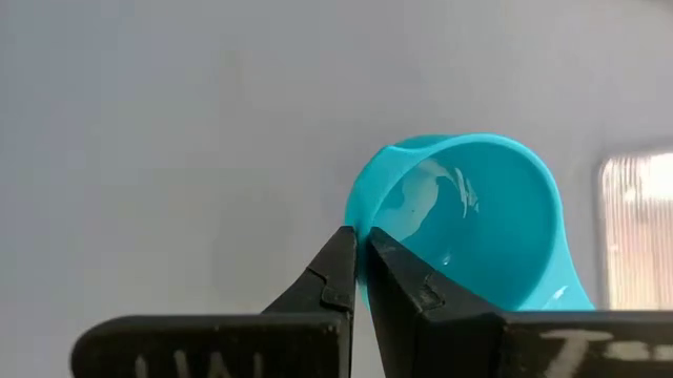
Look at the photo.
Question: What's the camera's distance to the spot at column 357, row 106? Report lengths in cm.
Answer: 21.0cm.

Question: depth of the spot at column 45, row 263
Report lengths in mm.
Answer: 200mm.

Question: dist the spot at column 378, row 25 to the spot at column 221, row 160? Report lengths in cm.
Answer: 12.6cm.

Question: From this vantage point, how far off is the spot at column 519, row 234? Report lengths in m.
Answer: 0.129m.

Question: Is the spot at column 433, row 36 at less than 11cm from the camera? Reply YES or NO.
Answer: NO.

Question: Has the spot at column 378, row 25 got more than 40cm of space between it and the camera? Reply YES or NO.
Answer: NO.

